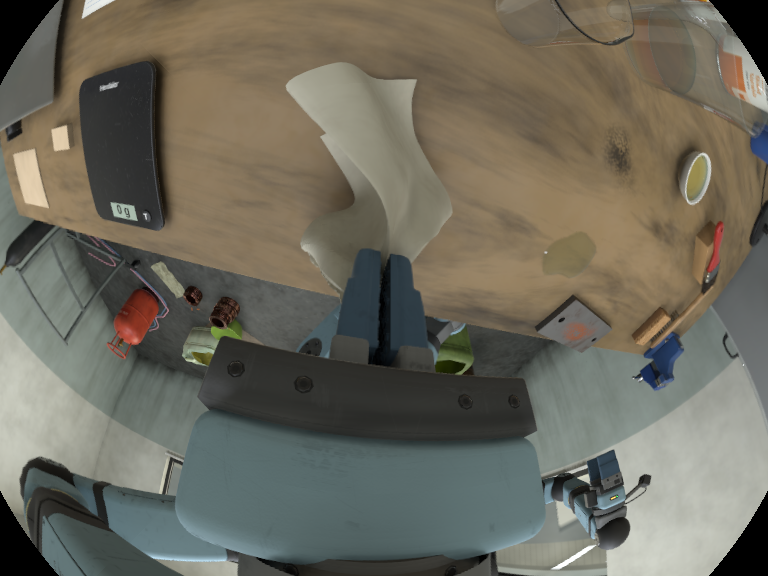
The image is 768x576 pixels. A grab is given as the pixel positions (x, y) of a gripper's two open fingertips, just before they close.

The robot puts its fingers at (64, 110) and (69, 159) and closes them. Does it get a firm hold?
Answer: Yes

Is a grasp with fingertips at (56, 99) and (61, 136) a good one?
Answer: No

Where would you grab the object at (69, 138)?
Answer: [[62, 118], [66, 153]]

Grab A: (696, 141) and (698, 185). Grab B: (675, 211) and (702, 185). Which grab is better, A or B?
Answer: A

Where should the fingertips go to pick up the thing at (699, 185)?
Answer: [[672, 175], [700, 149]]

